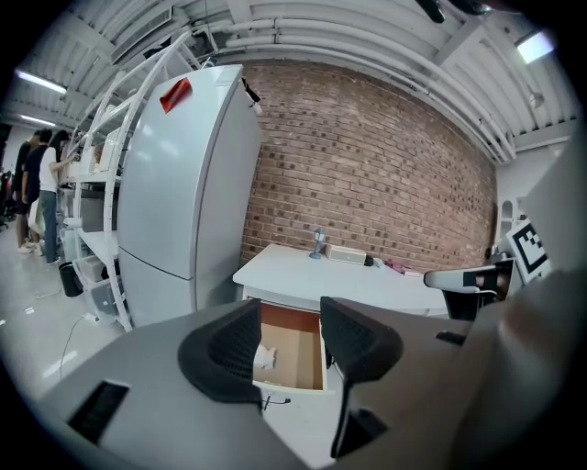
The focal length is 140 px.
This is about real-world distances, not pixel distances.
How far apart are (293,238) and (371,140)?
3.302ft

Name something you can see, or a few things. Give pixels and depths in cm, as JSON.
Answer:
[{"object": "drawer", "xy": [300, 360], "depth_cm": 39.9}]

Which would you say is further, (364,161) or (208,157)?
(364,161)

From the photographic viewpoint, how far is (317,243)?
2.729ft

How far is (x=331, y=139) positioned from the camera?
91.7 centimetres

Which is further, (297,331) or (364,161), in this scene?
(364,161)

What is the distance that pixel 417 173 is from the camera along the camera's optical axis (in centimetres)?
92.0

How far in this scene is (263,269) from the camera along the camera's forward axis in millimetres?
529

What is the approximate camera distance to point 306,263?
27.62 inches

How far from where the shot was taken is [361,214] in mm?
968

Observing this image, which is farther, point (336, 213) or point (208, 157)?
point (336, 213)

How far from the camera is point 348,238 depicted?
988mm

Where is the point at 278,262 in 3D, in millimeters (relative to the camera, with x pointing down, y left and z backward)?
(141, 72, -652)

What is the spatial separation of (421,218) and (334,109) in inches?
46.54

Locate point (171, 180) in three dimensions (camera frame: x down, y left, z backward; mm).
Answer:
(-177, 414, -363)

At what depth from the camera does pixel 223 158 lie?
1.587ft

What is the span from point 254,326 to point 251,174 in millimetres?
919

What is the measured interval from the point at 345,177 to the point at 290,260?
71.5 centimetres
